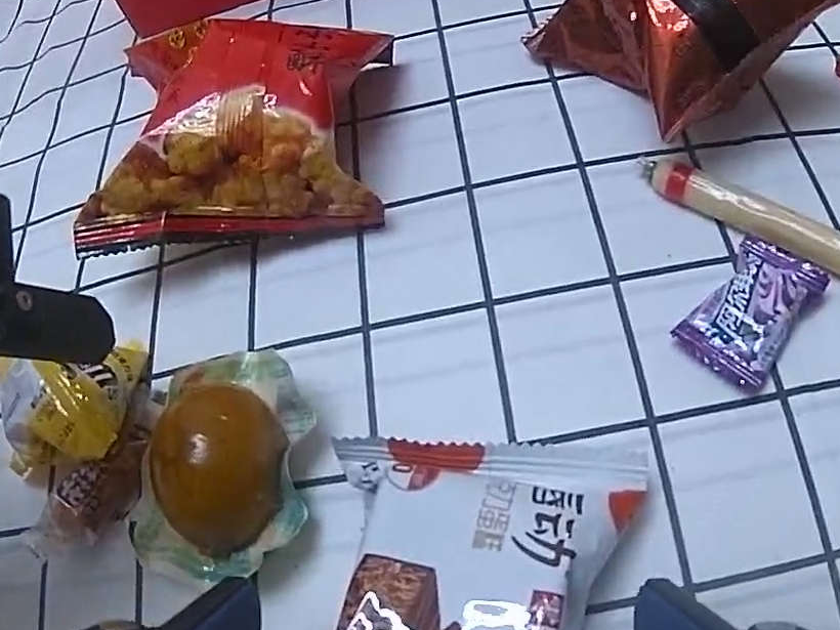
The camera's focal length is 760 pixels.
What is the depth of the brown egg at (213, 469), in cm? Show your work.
Real span ≈ 4.2 cm
Endpoints: (171, 527), (263, 402)
Span in pixels = √((263 − 171)² + (527 − 402)²) = 155 px
Distance from the camera = focal length × real span ÷ span in pixels = 760 × 4.2 ÷ 155 = 20.6 cm
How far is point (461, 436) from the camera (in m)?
0.21
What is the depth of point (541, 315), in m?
0.22
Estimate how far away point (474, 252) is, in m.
0.23
